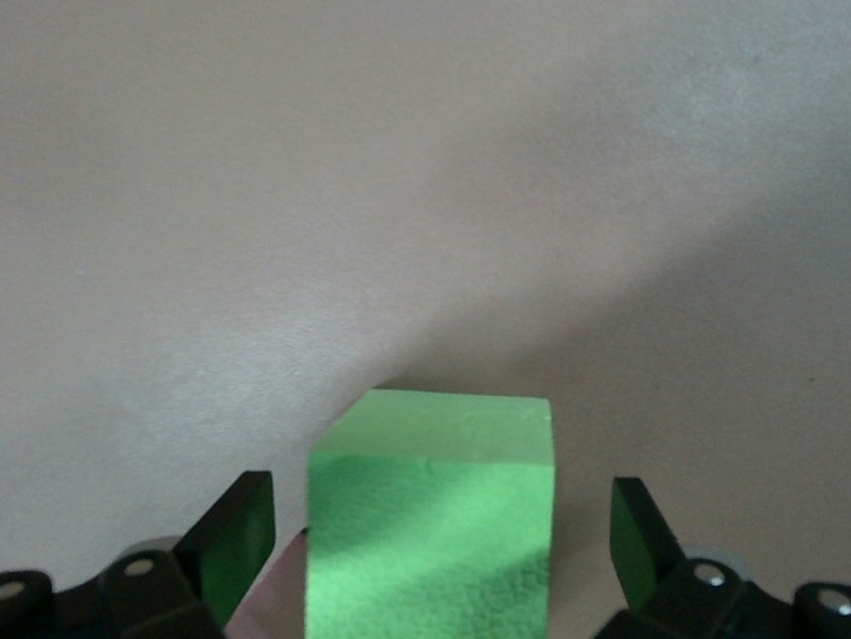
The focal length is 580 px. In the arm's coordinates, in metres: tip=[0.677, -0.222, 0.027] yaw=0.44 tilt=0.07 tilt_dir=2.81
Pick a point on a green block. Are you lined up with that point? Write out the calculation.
Green block: pixel (432, 513)
Going straight down, the gripper lands at: (442, 506)
Offset right in the image ≈ 0.002 m
Offset up in the image ≈ 0.010 m
Image right, in the arm's axes = (cos(yaw), sin(yaw)) = (cos(0.44), sin(0.44)) = (0.905, 0.426)
Image up, in the arm's axes = (-sin(yaw), cos(yaw)) = (-0.426, 0.905)
Move = offset right × image right + offset up × image up = 0.002 × (0.905, 0.426) + 0.010 × (-0.426, 0.905) = (-0.002, 0.010) m
Target = tip + move = (0.677, -0.222) + (-0.002, 0.010) = (0.675, -0.212) m
Distance to move = √((-0.002)² + 0.010²) = 0.010 m
Lined up (within 0.02 m)? 0.010 < 0.02, so yes
